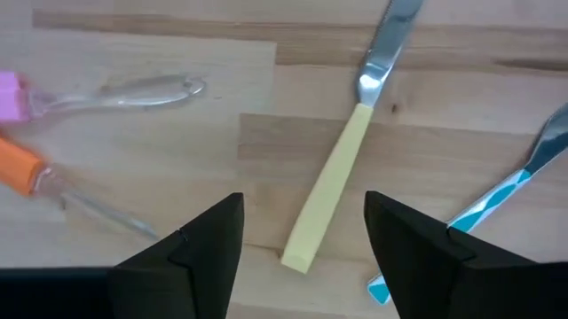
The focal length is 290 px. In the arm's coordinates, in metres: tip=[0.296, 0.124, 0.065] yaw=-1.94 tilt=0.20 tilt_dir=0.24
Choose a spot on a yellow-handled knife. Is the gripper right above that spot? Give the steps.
Yellow-handled knife: pixel (333, 185)
Where the gripper would land: (314, 164)
Gap right in the picture ≈ 0.012 m
Gap up in the picture ≈ -0.011 m
Picture right, in the arm's axes = (cos(yaw), sin(yaw)) = (cos(-1.94), sin(-1.94)) = (-0.361, -0.933)
Picture up, in the arm's axes = (-sin(yaw), cos(yaw)) = (0.933, -0.361)
Move = gap right * picture right + gap up * picture up = 0.012 * (-0.361, -0.933) + (-0.011) * (0.933, -0.361) = (-0.015, -0.007) m
Goal = tip + move = (0.296, 0.124) + (-0.015, -0.007) = (0.281, 0.117) m
Distance to move = sqrt((-0.015)^2 + (-0.007)^2) = 0.017 m
Lined up (within 0.02 m)? 0.017 < 0.02, so yes
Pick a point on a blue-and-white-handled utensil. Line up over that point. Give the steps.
Blue-and-white-handled utensil: pixel (520, 185)
Where the gripper would land: (314, 164)
Gap right in the picture ≈ 0.122 m
Gap up in the picture ≈ -0.010 m
Picture right, in the arm's axes = (cos(yaw), sin(yaw)) = (cos(-1.94), sin(-1.94)) = (-0.361, -0.933)
Picture up, in the arm's axes = (-sin(yaw), cos(yaw)) = (0.933, -0.361)
Move = gap right * picture right + gap up * picture up = 0.122 * (-0.361, -0.933) + (-0.010) * (0.933, -0.361) = (-0.053, -0.110) m
Goal = tip + move = (0.296, 0.124) + (-0.053, -0.110) = (0.243, 0.014) m
Distance to move = sqrt((-0.053)^2 + (-0.110)^2) = 0.122 m
Lined up to begin with (within 0.02 m)? 0.122 >= 0.02, so no
